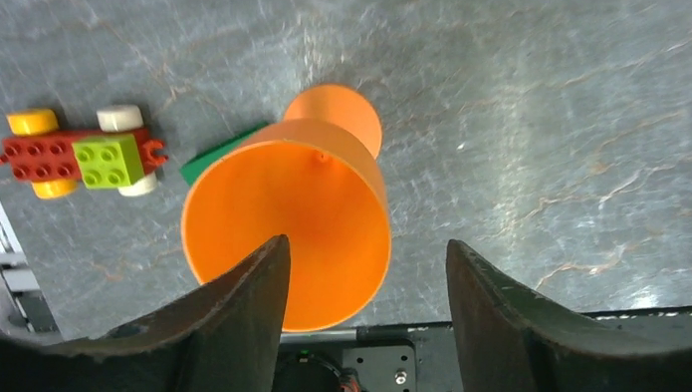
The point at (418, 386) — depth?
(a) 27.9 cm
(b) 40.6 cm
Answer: b
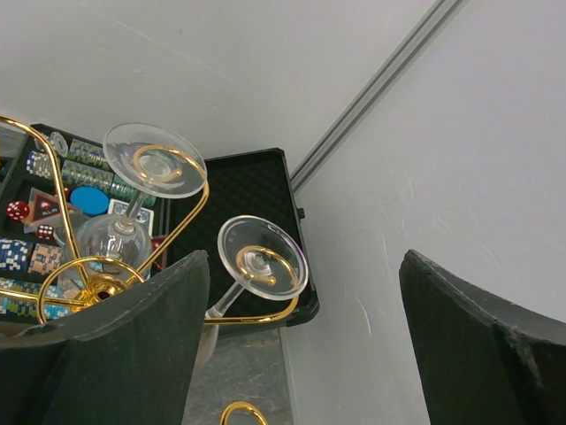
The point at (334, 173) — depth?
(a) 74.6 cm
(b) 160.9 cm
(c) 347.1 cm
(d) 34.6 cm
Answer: a
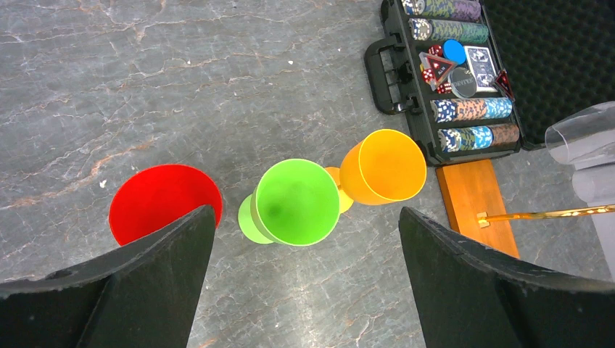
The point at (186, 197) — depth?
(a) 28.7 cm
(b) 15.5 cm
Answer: a
